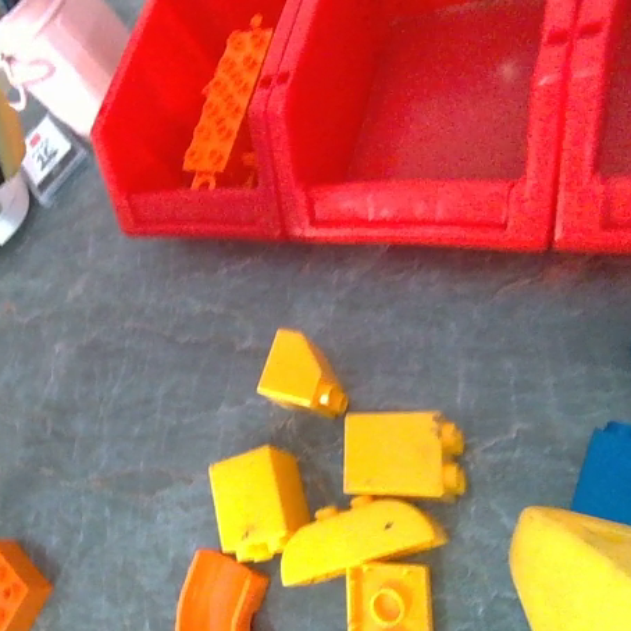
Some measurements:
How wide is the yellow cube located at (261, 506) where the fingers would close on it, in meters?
0.041 m
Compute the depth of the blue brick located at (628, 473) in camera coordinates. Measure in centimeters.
17.5 cm
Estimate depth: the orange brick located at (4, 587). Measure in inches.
12.0 in
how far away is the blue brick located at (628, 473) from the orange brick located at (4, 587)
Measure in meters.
0.305 m
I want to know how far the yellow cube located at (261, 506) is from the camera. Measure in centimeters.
23.4 cm
